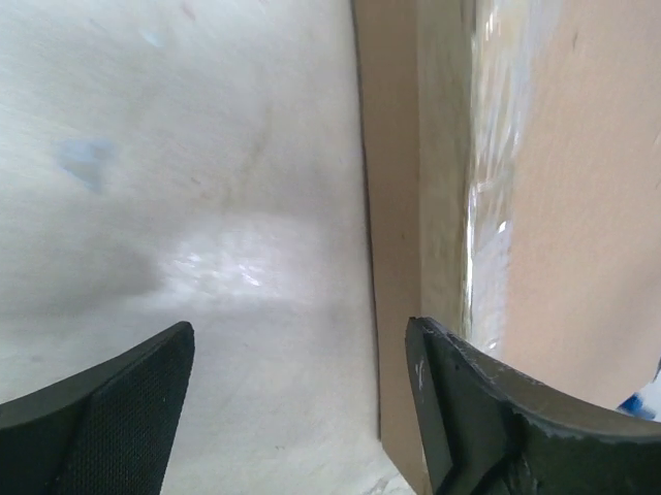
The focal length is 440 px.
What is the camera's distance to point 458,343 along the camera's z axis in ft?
0.391

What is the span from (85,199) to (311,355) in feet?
0.396

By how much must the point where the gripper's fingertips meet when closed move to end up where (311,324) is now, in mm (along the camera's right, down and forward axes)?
(-1, 10, 57)

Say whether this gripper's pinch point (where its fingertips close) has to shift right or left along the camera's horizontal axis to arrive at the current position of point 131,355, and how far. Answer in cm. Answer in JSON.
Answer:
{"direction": "left", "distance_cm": 4.0}

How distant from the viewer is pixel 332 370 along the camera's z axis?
0.224 m

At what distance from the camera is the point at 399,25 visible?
14.0 cm

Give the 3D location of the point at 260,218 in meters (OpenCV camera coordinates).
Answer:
(-0.027, -0.011, 0.172)

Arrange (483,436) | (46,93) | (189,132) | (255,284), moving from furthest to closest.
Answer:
(255,284), (189,132), (46,93), (483,436)

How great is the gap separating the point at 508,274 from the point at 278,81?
107 mm

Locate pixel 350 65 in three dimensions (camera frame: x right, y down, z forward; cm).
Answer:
(0.8, -6.9, 16.7)

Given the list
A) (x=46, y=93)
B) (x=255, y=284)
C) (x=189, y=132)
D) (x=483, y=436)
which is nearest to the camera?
(x=483, y=436)

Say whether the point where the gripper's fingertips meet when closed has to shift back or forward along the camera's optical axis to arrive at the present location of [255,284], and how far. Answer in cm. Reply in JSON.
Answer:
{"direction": "forward", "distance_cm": 3.4}

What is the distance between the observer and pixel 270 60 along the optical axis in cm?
15.2

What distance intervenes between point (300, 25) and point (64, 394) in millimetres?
131

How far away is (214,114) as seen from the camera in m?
0.149

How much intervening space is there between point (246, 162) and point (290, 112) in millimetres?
24

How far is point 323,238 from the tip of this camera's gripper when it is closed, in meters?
0.052

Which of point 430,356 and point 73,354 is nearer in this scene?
point 430,356

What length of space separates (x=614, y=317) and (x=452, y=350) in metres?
0.152

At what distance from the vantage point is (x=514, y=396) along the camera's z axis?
0.084 metres

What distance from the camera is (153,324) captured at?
0.165 meters

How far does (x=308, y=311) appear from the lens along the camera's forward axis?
201 millimetres

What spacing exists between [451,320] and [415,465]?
11.5cm

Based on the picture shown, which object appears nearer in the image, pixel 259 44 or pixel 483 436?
pixel 483 436

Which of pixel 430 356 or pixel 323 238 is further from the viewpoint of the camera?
pixel 323 238

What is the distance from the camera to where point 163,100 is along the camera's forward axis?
0.457ft

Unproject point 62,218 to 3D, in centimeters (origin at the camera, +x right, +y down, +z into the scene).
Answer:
(-8.3, -0.9, 13.7)
